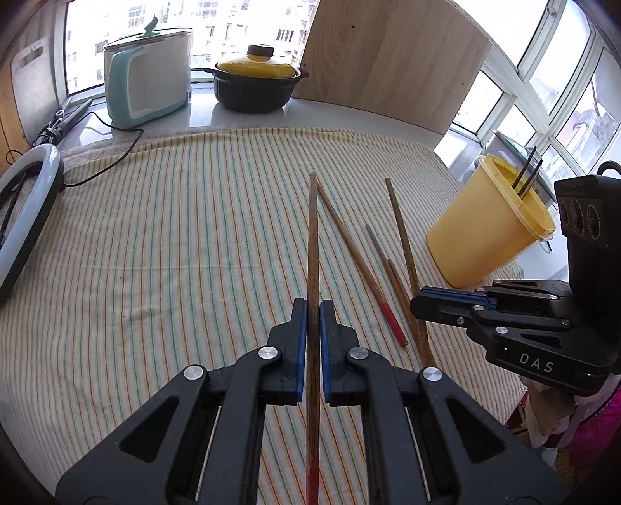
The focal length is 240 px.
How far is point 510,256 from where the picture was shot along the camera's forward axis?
0.191 metres

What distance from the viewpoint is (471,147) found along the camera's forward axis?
749 millimetres

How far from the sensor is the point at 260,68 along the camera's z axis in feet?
1.015

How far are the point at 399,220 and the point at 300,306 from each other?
0.227 metres

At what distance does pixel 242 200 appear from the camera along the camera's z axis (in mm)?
245

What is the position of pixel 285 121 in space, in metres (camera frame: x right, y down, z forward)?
(-0.047, -0.218, 0.381)

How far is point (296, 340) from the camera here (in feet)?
0.276

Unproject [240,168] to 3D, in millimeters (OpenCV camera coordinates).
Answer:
(-87, -94, 272)

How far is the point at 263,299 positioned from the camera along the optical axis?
19.2cm

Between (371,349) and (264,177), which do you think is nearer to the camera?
(371,349)

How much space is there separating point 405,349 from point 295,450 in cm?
13.3

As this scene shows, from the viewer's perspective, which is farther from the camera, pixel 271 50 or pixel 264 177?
pixel 271 50

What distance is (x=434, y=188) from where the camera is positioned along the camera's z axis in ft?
1.279

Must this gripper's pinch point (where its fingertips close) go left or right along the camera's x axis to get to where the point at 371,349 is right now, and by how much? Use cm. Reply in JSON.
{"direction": "right", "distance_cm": 5.3}

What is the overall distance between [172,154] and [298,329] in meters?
0.281

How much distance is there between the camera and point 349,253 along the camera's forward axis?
0.805 feet

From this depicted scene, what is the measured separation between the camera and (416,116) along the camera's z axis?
585 mm

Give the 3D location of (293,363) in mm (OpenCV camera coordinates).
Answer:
(-6, 40, 74)

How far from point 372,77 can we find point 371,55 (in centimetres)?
6.0

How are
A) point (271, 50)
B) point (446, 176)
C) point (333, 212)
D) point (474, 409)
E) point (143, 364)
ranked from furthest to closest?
point (446, 176) → point (271, 50) → point (333, 212) → point (143, 364) → point (474, 409)

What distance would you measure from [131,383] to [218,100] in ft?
1.424

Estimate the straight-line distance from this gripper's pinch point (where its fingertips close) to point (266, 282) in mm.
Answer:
80

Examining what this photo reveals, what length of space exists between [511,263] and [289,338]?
490 millimetres

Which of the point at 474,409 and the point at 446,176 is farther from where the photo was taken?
the point at 446,176

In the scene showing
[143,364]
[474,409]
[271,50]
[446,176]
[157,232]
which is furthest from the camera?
[446,176]

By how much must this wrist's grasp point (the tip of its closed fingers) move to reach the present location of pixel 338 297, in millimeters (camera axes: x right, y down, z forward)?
(25, 13, 82)

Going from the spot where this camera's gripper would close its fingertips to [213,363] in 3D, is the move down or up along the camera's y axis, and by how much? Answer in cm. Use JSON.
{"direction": "down", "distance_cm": 5.2}
